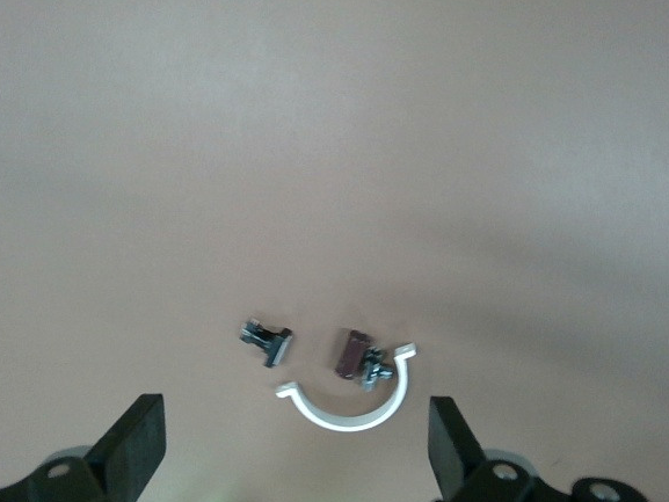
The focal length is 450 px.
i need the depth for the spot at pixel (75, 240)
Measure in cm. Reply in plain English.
The depth is 61.8 cm.
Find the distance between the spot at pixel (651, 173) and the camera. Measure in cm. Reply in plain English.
It's roughly 54.1 cm from the lens.
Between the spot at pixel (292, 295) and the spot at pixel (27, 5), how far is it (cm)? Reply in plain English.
49.8 cm or so.
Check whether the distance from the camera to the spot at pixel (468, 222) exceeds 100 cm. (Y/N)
N
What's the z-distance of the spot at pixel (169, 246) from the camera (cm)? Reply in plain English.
It's roughly 60.9 cm from the lens.
